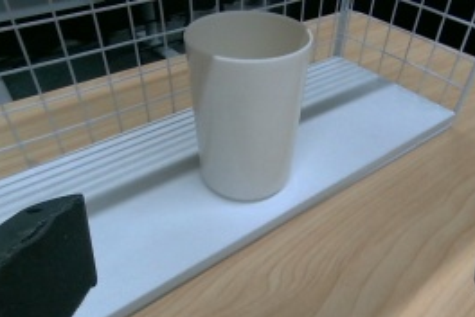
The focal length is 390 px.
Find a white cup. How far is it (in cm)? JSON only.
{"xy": [247, 47], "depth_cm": 25.3}
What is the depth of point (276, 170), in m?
0.256
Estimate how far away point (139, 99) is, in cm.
39.1
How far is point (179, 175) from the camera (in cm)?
28.6
